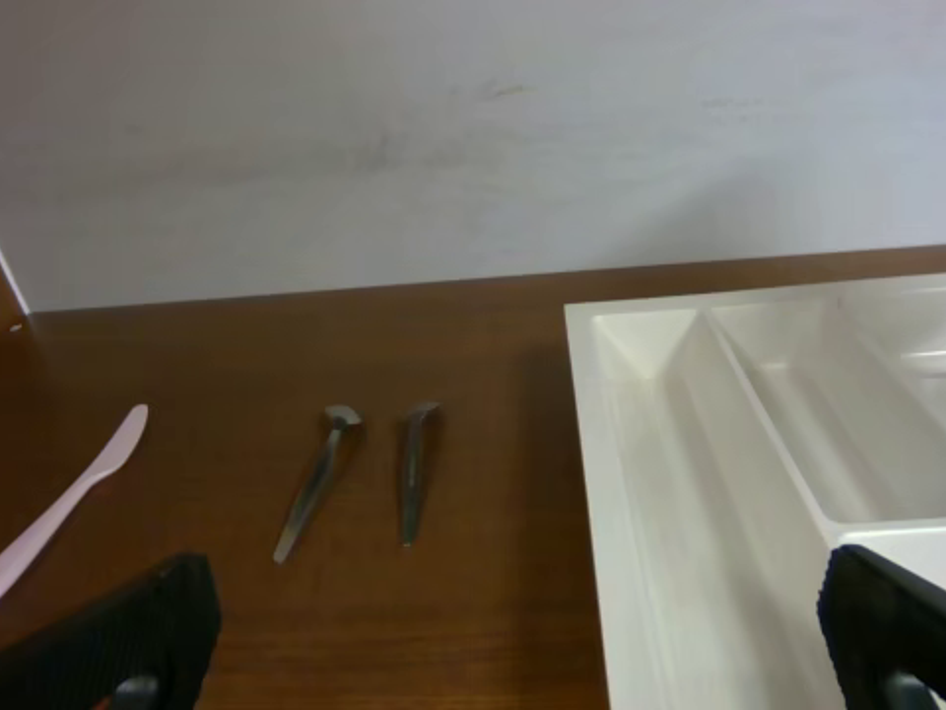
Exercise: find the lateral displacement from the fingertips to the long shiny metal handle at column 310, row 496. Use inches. 4.9 inches left
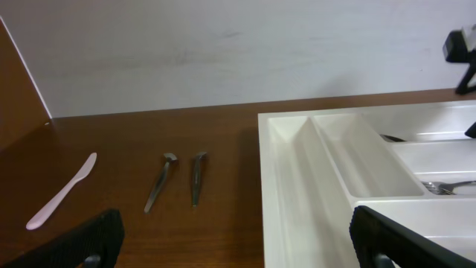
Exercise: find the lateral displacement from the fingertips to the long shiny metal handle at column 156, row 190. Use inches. 4.8 inches left
